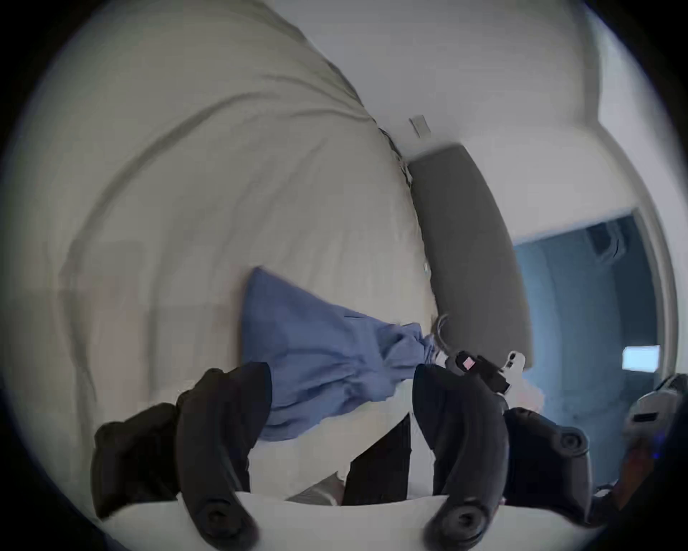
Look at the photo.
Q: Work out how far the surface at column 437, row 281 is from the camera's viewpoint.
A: About 103.6 centimeters
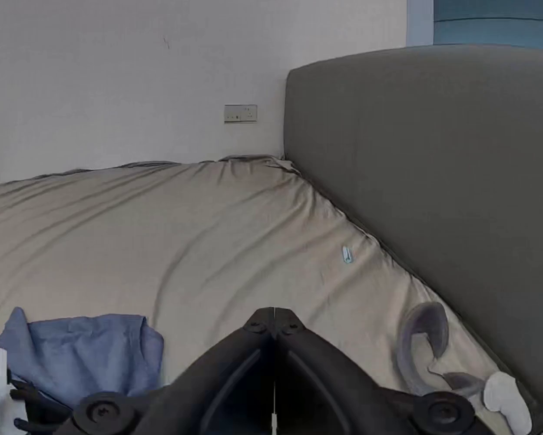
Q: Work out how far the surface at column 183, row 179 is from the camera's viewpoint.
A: About 104.0 centimeters
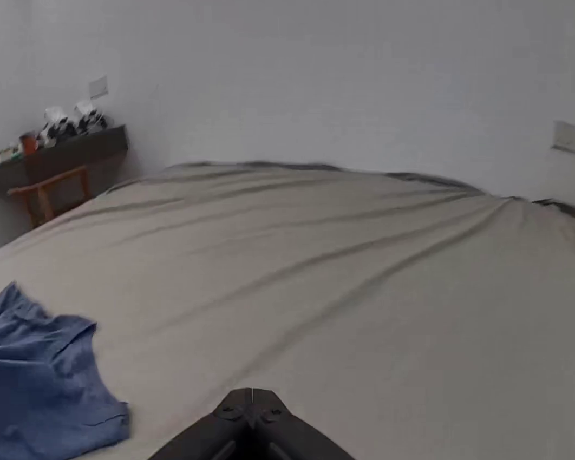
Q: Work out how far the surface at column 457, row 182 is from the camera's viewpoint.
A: About 102.5 centimeters
